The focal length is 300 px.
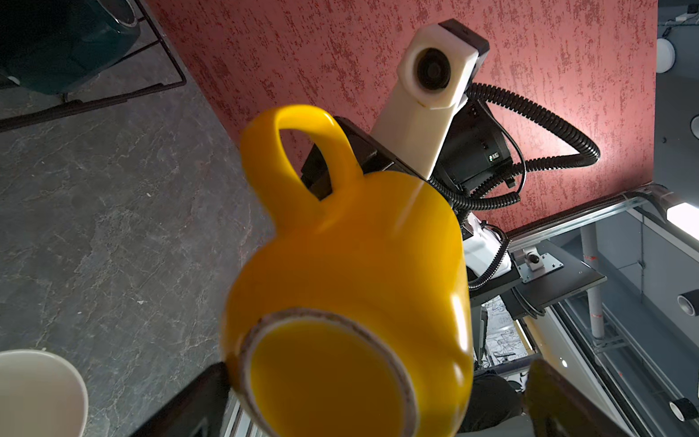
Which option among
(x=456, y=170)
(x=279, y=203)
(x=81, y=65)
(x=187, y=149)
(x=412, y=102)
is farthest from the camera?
(x=187, y=149)

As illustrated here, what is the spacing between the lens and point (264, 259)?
0.089m

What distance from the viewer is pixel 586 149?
0.188 m

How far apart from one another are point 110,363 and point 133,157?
24.7cm

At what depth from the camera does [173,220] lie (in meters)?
0.471

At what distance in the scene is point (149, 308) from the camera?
0.395 meters

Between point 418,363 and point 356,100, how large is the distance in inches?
26.70

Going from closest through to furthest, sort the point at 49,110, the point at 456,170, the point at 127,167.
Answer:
the point at 456,170, the point at 49,110, the point at 127,167

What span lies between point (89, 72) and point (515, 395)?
1565 millimetres

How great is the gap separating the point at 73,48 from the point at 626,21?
919 millimetres

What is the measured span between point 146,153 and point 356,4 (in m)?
0.462

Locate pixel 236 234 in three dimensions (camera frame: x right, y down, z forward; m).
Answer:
(-0.208, 0.027, 0.592)

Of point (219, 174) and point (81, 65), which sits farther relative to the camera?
point (219, 174)

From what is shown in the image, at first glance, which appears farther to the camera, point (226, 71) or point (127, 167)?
point (226, 71)

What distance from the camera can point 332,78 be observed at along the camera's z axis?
67.0cm

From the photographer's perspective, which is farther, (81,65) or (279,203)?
(81,65)

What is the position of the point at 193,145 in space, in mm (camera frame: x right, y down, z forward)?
(-275, -123, 561)

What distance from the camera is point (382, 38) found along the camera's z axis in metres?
0.624

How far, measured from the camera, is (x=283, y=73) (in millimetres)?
672

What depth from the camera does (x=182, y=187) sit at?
20.00 inches

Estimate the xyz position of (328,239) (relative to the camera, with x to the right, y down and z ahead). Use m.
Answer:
(-0.006, 0.005, 0.087)

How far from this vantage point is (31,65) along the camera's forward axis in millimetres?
303

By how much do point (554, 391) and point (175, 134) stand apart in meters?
0.594
